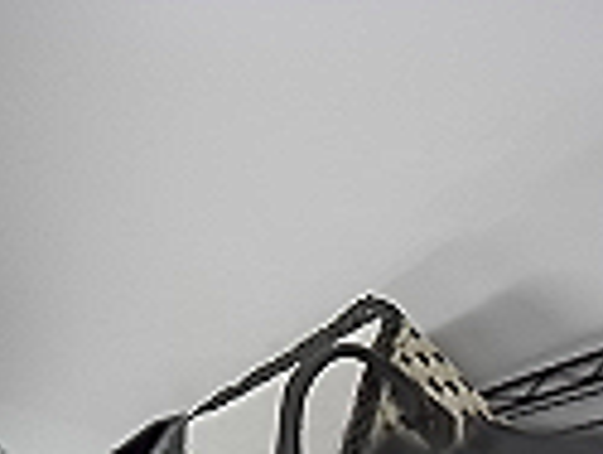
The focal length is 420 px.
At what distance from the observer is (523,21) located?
28.5 cm

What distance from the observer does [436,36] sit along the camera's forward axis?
30.0 centimetres

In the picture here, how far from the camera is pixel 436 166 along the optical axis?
0.341 meters

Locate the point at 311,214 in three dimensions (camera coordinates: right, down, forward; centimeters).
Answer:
(0.8, -1.1, 40.6)

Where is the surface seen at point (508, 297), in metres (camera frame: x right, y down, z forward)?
(0.173, 0.059, 0.372)

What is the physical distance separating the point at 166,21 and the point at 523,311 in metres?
0.398

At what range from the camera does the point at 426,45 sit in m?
0.304

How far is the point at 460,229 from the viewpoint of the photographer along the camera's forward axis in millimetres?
359

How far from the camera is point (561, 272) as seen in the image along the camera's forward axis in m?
0.347

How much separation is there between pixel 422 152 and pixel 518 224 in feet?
0.303

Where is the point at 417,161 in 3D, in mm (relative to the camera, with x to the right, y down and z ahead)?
(90, -51, 344)

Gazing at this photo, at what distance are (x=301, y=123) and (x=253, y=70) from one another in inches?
2.40

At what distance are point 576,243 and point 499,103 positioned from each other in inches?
4.76

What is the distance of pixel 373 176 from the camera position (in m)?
0.362

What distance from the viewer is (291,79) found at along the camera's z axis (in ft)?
1.142

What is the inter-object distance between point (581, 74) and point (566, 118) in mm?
28

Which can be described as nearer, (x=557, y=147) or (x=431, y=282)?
(x=557, y=147)

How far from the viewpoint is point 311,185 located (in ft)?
1.282

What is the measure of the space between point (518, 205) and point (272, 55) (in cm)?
22.4

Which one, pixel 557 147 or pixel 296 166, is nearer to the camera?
pixel 557 147
